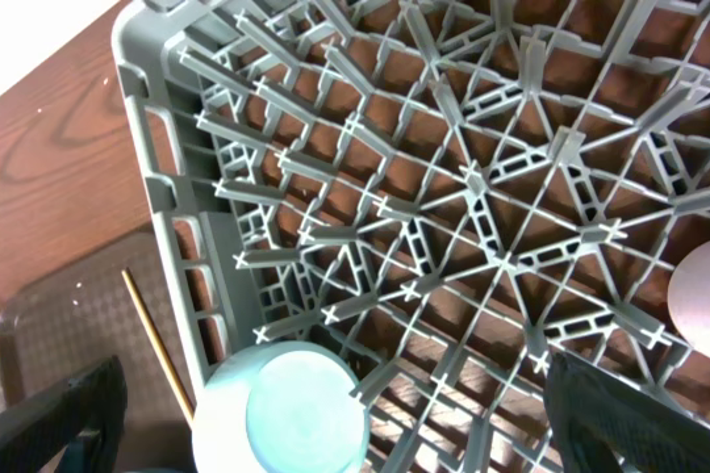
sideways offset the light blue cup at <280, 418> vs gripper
4 cm left.
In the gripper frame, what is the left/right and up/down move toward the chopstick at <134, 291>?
21 cm left and 16 cm down.
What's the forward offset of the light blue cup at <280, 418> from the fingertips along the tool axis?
12 cm.
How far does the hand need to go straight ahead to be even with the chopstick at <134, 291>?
30 cm.
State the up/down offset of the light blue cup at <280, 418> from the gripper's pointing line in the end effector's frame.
14 cm down.
